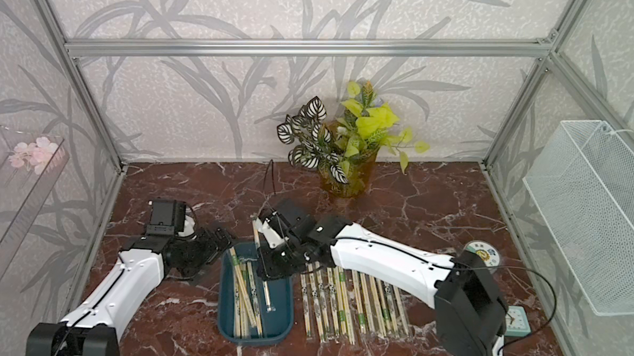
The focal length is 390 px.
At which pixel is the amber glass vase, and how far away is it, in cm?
(358, 170), 118.3 cm
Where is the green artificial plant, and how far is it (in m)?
(362, 126), 0.978 m
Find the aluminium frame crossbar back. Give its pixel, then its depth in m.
(77, 49), 0.944 m
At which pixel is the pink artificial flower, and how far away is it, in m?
(35, 156), 0.779 m
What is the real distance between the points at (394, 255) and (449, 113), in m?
0.743
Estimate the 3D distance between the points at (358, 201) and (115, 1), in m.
0.794
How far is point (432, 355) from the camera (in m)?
0.860
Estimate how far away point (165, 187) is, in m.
1.169
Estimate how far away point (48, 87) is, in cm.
92.8
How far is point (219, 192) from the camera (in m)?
1.154
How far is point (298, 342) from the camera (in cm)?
87.4
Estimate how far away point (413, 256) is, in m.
0.553
